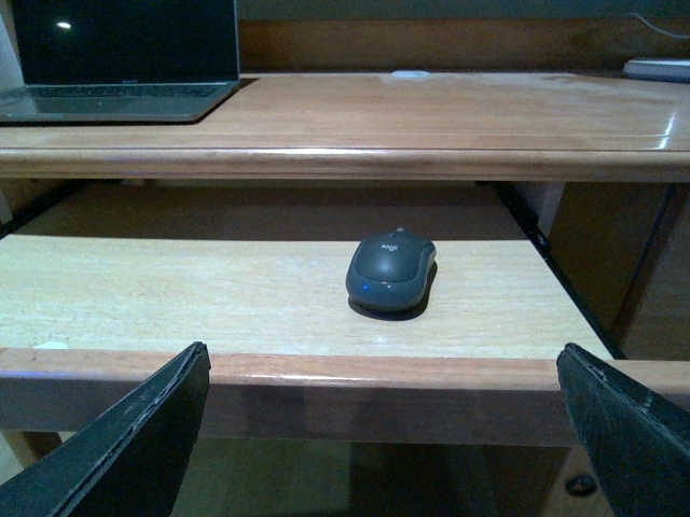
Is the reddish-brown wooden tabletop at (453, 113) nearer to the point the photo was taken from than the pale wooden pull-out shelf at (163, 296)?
Nope.
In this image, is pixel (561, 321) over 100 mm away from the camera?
Yep.
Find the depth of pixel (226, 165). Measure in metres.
0.349
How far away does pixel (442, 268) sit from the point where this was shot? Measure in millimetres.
335
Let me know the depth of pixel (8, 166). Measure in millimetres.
355
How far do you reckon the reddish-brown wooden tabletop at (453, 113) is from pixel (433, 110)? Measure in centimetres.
2.3
